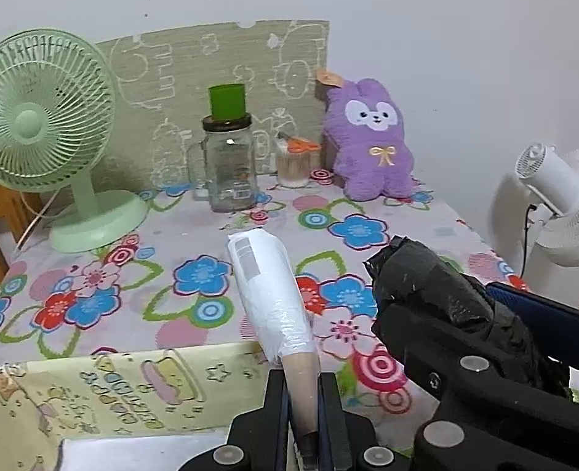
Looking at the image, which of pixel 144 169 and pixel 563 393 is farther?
pixel 144 169

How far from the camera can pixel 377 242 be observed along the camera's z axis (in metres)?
0.493

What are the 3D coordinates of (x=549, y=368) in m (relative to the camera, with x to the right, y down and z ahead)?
(0.085, 0.040, 0.096)

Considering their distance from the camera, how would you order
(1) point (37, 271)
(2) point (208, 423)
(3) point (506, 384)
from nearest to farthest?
(3) point (506, 384) → (2) point (208, 423) → (1) point (37, 271)

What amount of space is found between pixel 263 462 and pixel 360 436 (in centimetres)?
2.4

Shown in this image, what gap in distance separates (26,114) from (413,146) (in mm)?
682

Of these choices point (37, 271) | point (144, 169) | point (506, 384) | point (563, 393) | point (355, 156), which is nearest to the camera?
point (506, 384)

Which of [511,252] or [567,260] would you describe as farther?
[511,252]

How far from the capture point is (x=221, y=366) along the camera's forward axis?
0.219 meters

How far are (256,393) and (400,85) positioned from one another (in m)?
0.630

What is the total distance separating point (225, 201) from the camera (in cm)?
56.4

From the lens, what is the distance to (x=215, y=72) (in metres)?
0.598

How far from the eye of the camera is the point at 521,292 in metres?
0.118

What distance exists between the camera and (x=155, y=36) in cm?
54.1

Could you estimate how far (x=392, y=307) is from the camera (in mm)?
116

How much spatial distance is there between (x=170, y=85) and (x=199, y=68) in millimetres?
58

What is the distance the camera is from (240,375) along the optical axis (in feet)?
0.740

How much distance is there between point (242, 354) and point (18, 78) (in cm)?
40.0

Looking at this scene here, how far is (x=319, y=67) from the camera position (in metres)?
0.627

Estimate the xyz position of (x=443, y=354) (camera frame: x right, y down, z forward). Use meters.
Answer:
(0.043, 0.032, 0.094)

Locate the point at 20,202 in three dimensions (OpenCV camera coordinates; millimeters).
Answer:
(-496, -78, 573)

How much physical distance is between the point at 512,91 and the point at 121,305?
85.7 centimetres

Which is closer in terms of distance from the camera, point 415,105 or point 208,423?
point 208,423
